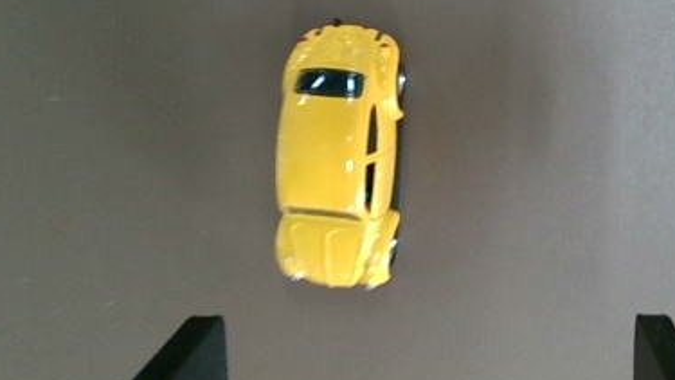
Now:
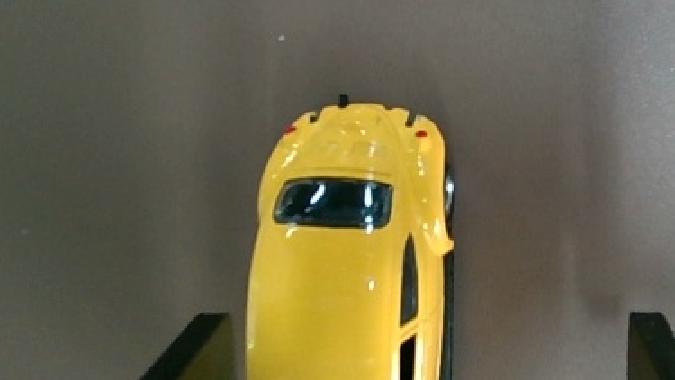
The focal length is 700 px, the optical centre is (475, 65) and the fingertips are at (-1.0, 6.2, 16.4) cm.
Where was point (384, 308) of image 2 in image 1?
[356, 145]
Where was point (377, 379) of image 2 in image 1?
[351, 182]
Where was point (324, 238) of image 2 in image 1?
[322, 104]
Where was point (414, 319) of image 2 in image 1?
[375, 153]
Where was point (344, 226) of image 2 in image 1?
[334, 97]
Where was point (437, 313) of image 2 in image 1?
[391, 153]
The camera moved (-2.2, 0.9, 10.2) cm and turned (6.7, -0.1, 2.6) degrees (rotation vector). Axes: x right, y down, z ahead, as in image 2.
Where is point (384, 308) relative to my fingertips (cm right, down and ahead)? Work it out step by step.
In image 1: (356, 145)
Lens distortion: small
With the camera's turn undone = (356, 145) rotated by (-6.7, 0.1, -2.6) degrees = (360, 235)
Shift in y = 235 − 308 = -73 px
Pixels from centre = 235 − 65 = 170 px
Depth = (focal length × move down − pixels from centre × move ahead) ÷ shift = (700 × 0.9 − 170 × 10.2) ÷ (-73) = (630 − 1734) ÷ (-73) = -1104 ÷ (-73) = 15.1 cm
Right of the camera = (x − centre x) × depth ÷ focal length = (384 − 475) × 15.1 ÷ 700 = -2.0 cm
Down from the camera = (y − centre y) × depth ÷ focal length = (308 − 65) × 15.1 ÷ 700 = 5.2 cm
Offset = (right, down, depth) − fingertips = (-2.0, 5.2, 15.1) − (-1.0, 6.2, 16.4) = (-1.0, -1.0, -1.3) cm
Between the fingers? maybe
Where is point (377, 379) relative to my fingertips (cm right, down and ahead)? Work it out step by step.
In image 1: (351, 182)
Lens distortion: small
With the camera's turn undone = (351, 182) rotated by (-6.7, 0.1, -2.6) degrees = (356, 274)
Shift in y = 274 − 379 = -105 px
Pixels from centre = 274 − 65 = 209 px
Depth = (focal length × move down − pixels from centre × move ahead) ÷ shift = (700 × 0.9 − 209 × 10.2) ÷ (-105) = (630 − 2131.8) ÷ (-105) = -1501.8 ÷ (-105) = 14.3 cm
Right of the camera = (x − centre x) × depth ÷ focal length = (377 − 475) × 14.3 ÷ 700 = -2.0 cm
Down from the camera = (y − centre y) × depth ÷ focal length = (379 − 65) × 14.3 ÷ 700 = 6.4 cm
Offset = (right, down, depth) − fingertips = (-2.0, 6.4, 14.3) − (-1.0, 6.2, 16.4) = (-1.0, 0.2, -2.1) cm
Between the fingers? yes
